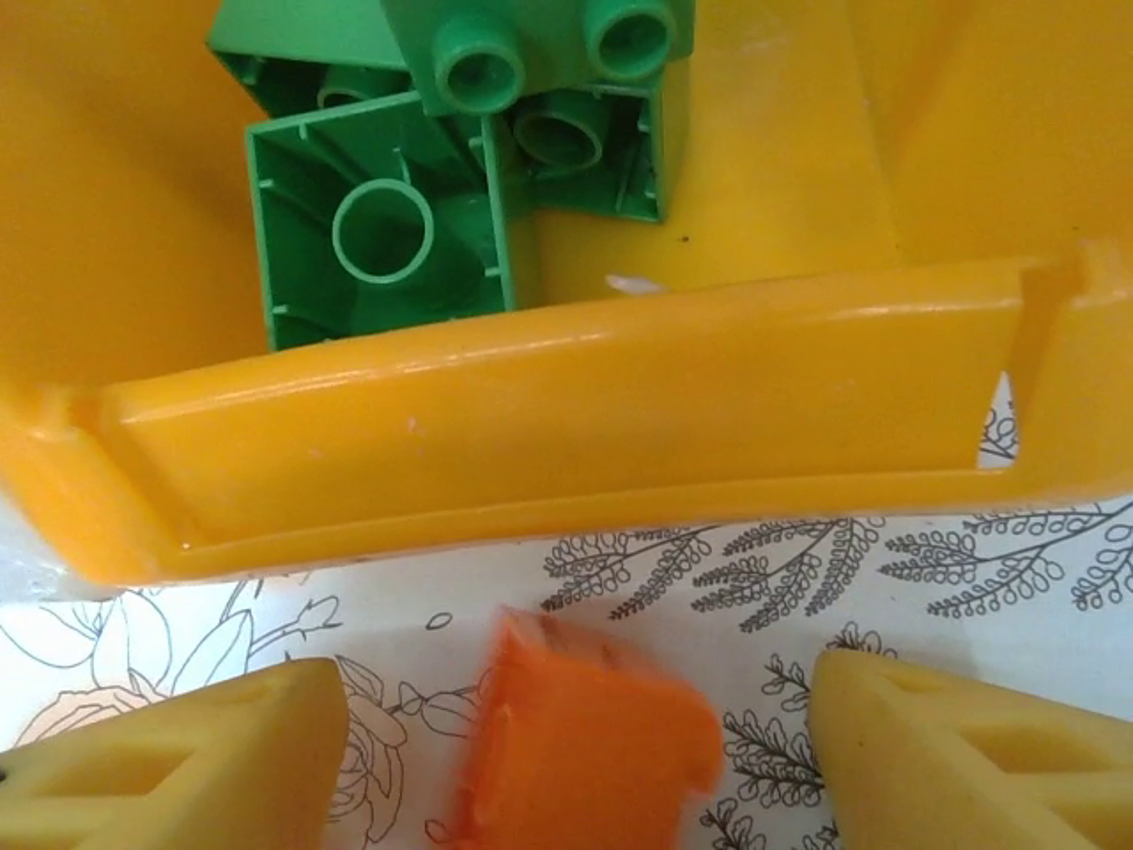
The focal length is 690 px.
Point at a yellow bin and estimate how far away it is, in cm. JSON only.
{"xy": [907, 181], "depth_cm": 10.0}
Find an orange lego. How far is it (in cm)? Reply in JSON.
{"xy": [588, 734], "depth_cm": 8.6}
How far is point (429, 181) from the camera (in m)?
0.099
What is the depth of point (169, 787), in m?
0.061
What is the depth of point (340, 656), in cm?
10.9
